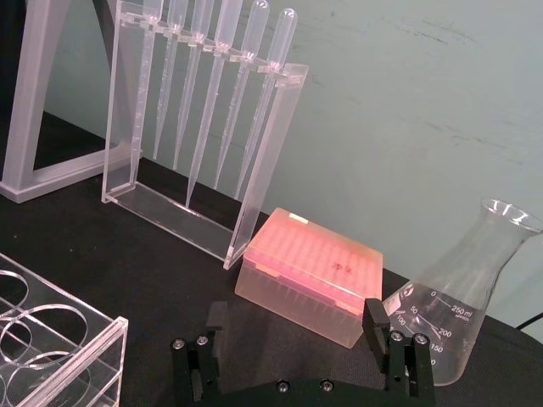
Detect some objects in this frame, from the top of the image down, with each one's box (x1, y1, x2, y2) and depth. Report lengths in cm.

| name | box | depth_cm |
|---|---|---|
| plastic transfer pipette | [186, 0, 243, 207] | 26.2 |
| plastic transfer pipette | [214, 0, 269, 189] | 24.3 |
| plastic transfer pipette | [173, 0, 214, 170] | 26.1 |
| plastic transfer pipette | [154, 0, 188, 159] | 28.1 |
| clear acrylic tube rack | [102, 0, 308, 269] | 29.1 |
| clear acrylic pipette stand | [102, 2, 308, 269] | 27.9 |
| plastic transfer pipette | [235, 8, 297, 199] | 24.0 |
| glass Erlenmeyer flask | [383, 198, 543, 386] | 24.8 |
| pink pipette tip box | [236, 209, 383, 348] | 26.7 |

